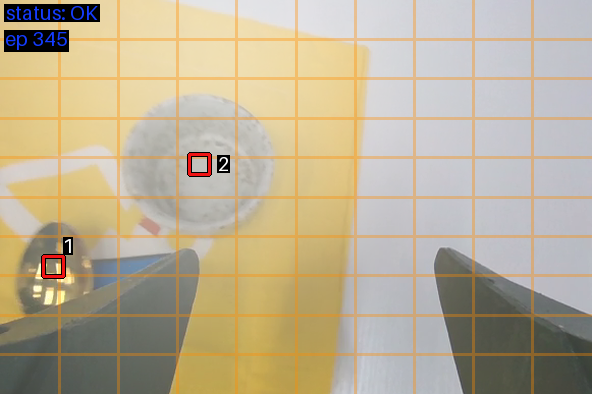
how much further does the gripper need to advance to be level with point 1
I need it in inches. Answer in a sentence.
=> The forward offset of point 1 from the gripper's fingertips along the approach axis is 0.7 in.
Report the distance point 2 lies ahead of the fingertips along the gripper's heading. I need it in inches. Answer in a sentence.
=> Point 2 lies ahead of the gripper tips, along the gripper axis, by 3.3 in.
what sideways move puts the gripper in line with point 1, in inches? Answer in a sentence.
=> With respect to the gripper tips, the lateral displacement of point 1 is 4.9 in to the left.
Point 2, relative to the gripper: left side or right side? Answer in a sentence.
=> To grasp point 2, the jaws have to slide left.
